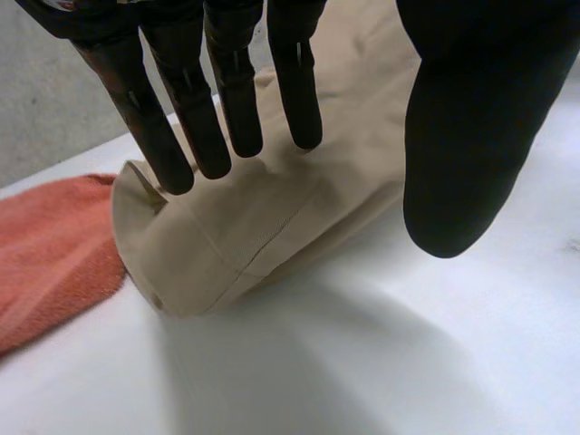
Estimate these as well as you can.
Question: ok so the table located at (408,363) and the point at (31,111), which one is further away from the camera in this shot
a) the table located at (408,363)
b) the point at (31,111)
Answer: b

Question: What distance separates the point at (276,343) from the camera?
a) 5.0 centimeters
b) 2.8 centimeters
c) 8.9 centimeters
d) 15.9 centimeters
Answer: d

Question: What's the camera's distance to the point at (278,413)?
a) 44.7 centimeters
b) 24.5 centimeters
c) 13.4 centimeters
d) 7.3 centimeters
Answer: c

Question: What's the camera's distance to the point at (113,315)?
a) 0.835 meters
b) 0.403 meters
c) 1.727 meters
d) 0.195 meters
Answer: d

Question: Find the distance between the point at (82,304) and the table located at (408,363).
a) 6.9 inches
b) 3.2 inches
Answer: a

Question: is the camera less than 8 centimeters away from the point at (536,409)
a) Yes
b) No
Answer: b

